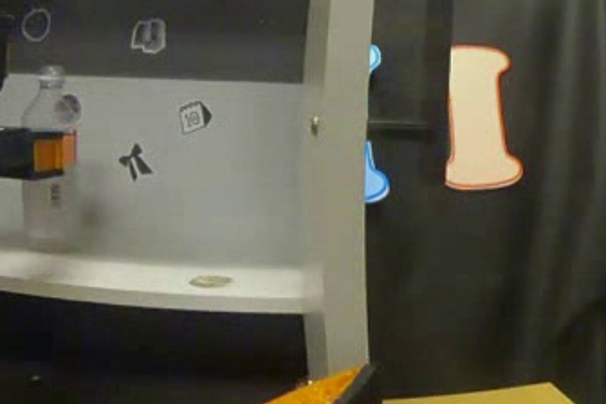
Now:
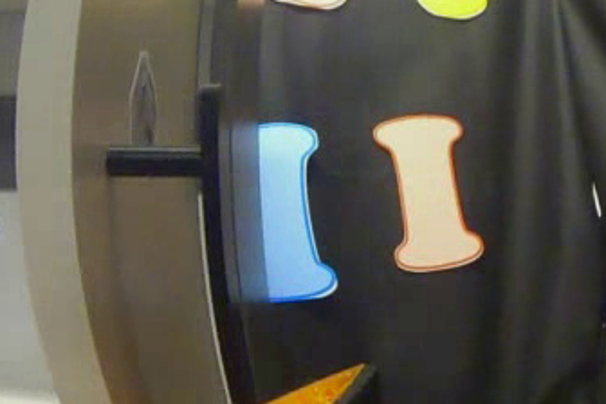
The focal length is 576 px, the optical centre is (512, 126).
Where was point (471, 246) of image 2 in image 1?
[511, 169]
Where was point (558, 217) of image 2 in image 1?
[591, 149]
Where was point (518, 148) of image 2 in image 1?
[559, 84]
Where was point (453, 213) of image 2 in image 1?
[496, 137]
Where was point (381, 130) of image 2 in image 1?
[435, 57]
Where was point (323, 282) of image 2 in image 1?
[377, 187]
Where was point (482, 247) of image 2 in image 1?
[520, 172]
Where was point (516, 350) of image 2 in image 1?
[545, 274]
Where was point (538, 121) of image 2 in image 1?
[578, 62]
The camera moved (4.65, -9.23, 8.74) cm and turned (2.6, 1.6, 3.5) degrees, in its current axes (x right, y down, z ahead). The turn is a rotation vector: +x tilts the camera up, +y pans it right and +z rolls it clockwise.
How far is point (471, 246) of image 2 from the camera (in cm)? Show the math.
Same point in image 1: (511, 169)
Lens distortion: too large to triangulate
Depth ≈ 97.6 cm
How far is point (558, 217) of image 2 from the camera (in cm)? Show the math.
Same point in image 1: (591, 149)
Lens distortion: too large to triangulate
Depth ≈ 105.6 cm
